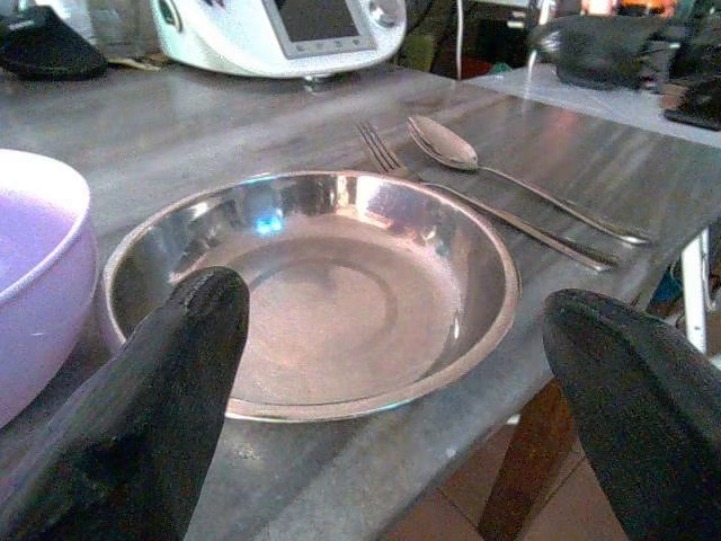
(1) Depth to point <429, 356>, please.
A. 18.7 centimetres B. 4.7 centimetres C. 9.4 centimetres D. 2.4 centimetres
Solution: A
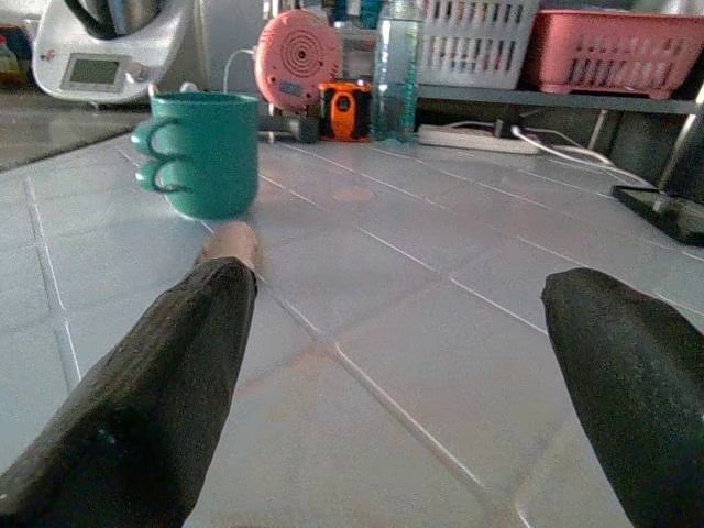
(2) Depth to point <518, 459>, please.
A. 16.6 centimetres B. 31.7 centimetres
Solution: A
